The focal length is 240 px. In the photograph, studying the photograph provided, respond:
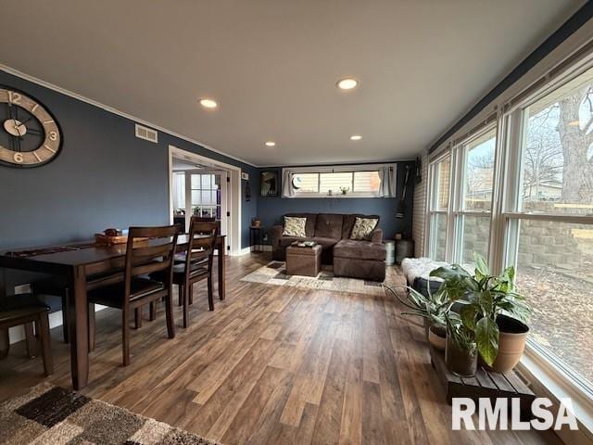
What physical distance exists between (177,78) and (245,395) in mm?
2423

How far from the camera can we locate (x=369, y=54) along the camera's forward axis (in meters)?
1.62

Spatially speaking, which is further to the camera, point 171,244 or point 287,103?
point 287,103

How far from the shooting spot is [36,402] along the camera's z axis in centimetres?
132

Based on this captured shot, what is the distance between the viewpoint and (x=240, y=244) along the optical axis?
18.0ft

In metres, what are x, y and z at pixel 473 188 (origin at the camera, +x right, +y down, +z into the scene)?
(1.96, -0.37, 2.59)

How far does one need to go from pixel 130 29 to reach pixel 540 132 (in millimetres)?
2725

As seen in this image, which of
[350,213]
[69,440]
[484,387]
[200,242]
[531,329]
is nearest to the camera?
[69,440]

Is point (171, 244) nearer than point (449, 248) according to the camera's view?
Yes

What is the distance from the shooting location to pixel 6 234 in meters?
1.95

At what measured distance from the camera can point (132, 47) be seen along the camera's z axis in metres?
1.60

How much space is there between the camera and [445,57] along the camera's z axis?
1643mm

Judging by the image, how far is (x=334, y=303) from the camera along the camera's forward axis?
283cm

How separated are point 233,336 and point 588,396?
7.15 ft

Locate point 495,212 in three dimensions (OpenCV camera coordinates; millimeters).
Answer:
(1622, -79, 1919)

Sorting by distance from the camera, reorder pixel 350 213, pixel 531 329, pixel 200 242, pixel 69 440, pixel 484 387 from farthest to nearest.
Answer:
pixel 350 213 > pixel 200 242 > pixel 531 329 > pixel 484 387 > pixel 69 440

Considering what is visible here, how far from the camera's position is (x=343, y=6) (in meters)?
1.24

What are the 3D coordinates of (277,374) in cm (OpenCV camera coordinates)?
(-13, 104, 161)

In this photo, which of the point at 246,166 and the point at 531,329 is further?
the point at 246,166

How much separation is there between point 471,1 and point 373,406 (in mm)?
2236

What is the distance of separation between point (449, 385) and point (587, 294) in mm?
862

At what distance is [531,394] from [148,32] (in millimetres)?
3041

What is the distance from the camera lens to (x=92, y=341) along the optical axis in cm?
181
